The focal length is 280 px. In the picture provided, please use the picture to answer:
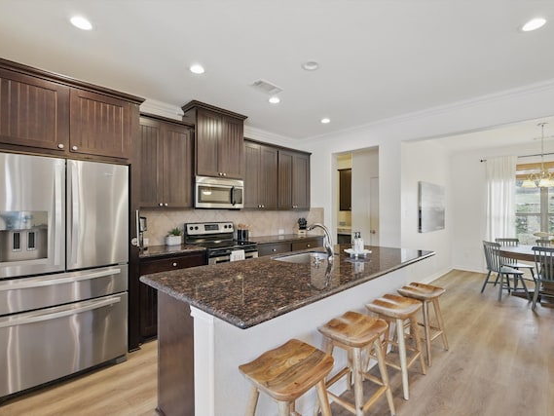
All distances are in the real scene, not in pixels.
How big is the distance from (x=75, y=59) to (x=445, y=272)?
6.92 meters

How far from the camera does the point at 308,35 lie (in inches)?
85.5

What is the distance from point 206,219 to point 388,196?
2713mm

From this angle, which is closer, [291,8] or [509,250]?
[291,8]

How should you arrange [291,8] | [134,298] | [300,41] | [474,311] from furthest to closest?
[474,311] → [134,298] → [300,41] → [291,8]

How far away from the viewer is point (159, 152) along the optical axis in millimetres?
3235

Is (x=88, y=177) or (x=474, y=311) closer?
(x=88, y=177)

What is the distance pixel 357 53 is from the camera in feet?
7.91

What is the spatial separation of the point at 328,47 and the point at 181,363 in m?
2.50

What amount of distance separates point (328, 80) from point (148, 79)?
1.85m

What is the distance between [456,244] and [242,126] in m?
5.51

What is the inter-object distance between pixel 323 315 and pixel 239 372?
2.34ft

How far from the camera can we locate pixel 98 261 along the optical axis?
7.78 ft

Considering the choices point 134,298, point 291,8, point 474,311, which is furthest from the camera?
point 474,311

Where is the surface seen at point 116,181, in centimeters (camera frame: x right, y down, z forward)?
(-141, -23, 248)

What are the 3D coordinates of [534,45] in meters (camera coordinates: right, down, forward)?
(2.09, -1.32, 2.29)

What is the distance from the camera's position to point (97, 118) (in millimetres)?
2428

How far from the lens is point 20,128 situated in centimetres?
207

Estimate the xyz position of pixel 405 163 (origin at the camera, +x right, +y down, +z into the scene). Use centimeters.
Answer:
(193, -67, 424)

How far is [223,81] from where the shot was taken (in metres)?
2.92

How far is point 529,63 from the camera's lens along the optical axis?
8.43ft

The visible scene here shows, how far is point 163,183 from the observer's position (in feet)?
10.8
